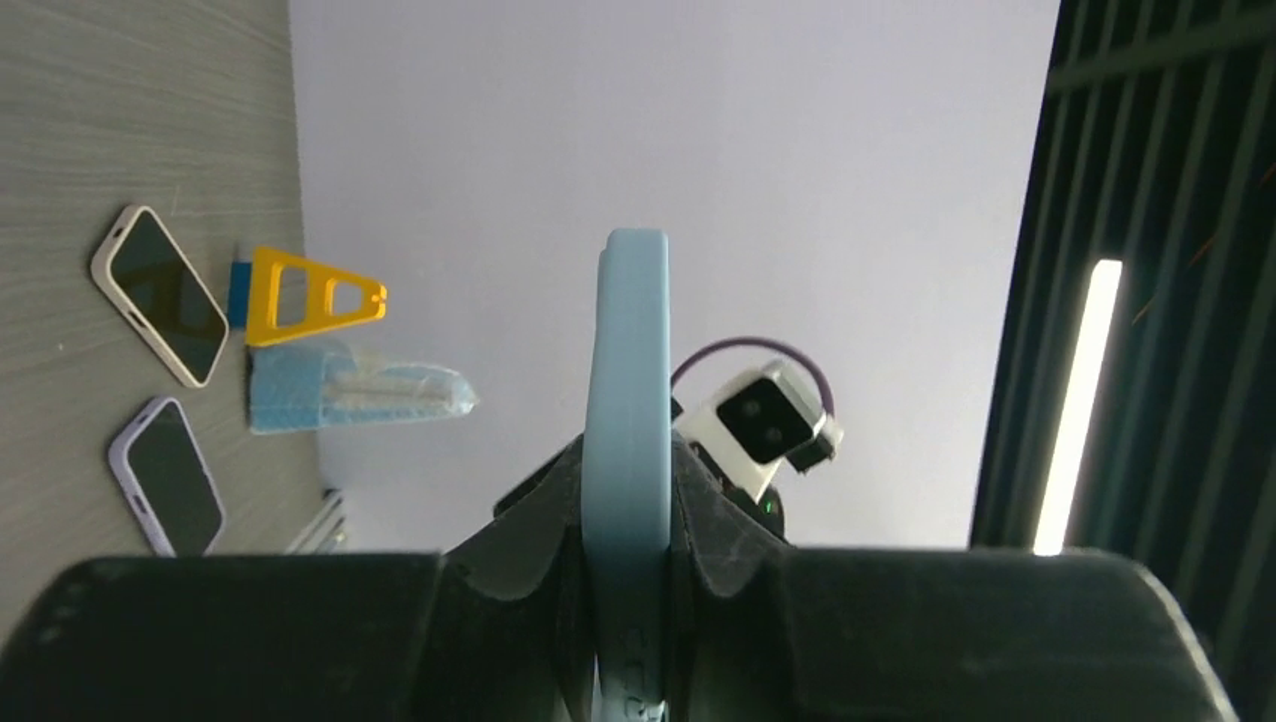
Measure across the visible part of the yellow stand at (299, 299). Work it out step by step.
Real span ≈ 12.9 cm
Opposite edges: (250, 295), (385, 308)
Span in pixels = √((385 − 250)² + (308 − 295)²) = 136 px
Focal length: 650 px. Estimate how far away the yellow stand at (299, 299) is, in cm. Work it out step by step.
Depth = focal length × real span ÷ span in pixels = 650 × 12.9 ÷ 136 = 61.7 cm
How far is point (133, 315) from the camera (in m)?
0.48
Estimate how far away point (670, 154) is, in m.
0.82
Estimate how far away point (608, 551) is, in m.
0.08
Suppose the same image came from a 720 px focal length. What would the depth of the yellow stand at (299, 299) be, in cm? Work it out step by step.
Depth = focal length × real span ÷ span in pixels = 720 × 12.9 ÷ 136 = 68.3 cm
